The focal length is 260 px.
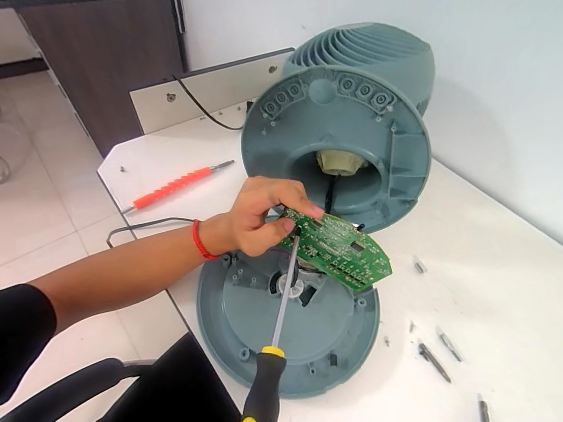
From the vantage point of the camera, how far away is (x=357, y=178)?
44.5 cm

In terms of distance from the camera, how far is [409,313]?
0.372 meters

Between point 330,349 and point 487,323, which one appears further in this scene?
point 487,323

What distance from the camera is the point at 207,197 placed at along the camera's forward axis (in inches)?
17.68

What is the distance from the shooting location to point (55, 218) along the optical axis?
1193 millimetres

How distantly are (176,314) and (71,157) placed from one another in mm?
1466

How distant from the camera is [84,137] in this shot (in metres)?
1.677

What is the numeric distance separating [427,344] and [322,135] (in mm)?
316

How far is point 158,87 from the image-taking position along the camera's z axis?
482 mm

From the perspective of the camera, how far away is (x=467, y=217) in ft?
1.609

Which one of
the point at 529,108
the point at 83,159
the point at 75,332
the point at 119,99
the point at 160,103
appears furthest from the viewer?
the point at 83,159

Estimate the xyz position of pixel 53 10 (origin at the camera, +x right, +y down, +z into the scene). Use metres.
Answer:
(-0.751, -0.660, 0.859)

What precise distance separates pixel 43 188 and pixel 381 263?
60.16 inches

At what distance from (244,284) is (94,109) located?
44.14 inches

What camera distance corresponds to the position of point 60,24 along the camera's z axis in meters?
0.855

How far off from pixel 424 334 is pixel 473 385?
2.86 inches

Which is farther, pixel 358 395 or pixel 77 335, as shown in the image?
pixel 77 335

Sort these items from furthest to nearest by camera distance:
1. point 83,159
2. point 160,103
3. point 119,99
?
point 83,159
point 119,99
point 160,103

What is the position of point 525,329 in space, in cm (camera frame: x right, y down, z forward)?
(35.2, 17.2, 37.6)

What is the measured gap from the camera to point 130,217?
41.8cm

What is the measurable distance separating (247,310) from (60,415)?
29.4 centimetres

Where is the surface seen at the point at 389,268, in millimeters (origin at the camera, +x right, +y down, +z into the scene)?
(122, 65, 295)

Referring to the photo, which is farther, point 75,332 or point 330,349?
point 75,332
